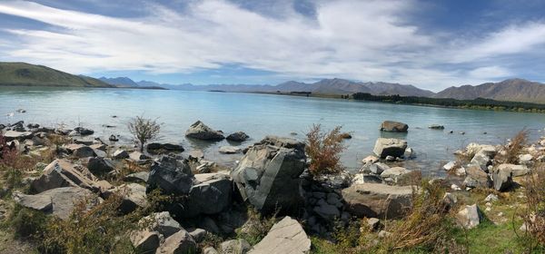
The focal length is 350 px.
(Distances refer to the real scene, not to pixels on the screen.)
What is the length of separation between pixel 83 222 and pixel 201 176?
6.39m

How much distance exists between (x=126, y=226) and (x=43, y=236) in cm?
192

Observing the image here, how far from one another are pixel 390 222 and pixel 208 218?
584 centimetres

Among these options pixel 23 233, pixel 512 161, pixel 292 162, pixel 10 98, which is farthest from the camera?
pixel 10 98

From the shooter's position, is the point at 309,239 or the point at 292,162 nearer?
the point at 309,239

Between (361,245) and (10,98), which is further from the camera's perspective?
(10,98)

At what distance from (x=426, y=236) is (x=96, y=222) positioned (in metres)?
7.69

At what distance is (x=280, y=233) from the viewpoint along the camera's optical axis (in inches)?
374

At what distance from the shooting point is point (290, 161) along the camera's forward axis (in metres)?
11.9

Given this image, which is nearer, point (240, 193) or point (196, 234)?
point (196, 234)

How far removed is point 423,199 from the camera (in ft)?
34.6

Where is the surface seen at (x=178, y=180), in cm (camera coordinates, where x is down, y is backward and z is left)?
(171, -1123, 303)

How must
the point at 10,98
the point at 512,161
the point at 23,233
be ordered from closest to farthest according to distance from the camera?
the point at 23,233
the point at 512,161
the point at 10,98

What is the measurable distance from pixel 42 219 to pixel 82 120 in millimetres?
42561

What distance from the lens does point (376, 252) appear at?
859cm

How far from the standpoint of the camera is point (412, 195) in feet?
36.8

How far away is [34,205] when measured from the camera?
28.3 feet

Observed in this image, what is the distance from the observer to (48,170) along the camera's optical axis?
36.3 ft

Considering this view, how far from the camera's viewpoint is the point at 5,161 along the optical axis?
470 inches

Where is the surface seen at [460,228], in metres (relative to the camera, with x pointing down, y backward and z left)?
(2.96, -10.18, -5.51)

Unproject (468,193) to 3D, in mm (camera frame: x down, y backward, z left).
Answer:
(3227, -16828, -9461)

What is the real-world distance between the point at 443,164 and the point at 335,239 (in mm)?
19553

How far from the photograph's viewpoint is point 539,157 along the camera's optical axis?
2423 centimetres
